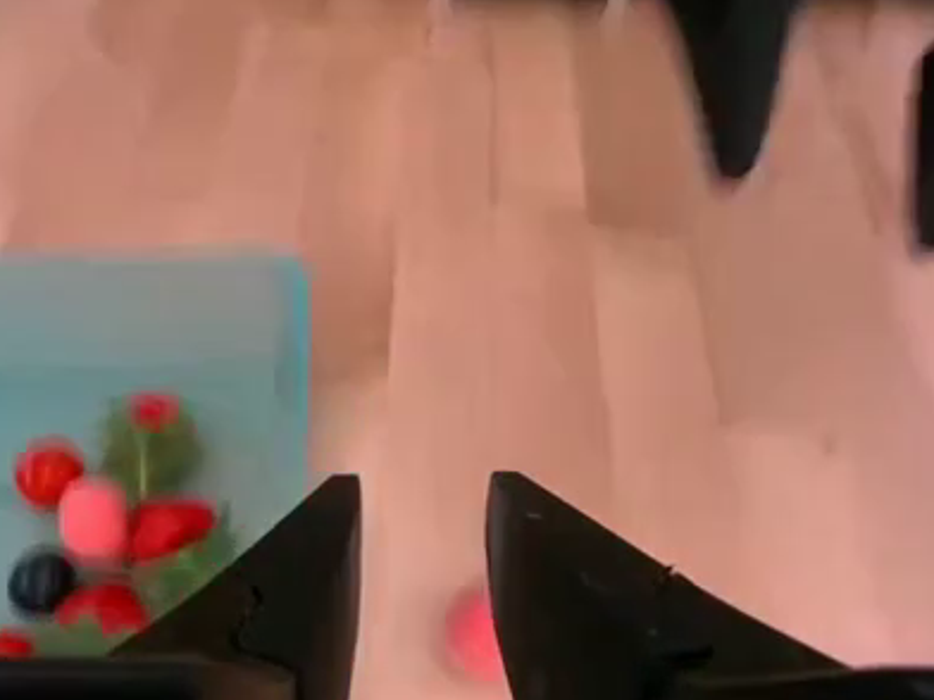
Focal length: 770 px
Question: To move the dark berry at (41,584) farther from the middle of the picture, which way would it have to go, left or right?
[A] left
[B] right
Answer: [A]

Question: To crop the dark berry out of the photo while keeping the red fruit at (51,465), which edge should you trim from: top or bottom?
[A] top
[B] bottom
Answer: [B]

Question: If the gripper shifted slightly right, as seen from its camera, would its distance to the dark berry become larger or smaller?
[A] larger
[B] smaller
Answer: [A]

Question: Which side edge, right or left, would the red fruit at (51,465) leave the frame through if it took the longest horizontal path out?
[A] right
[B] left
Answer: [A]

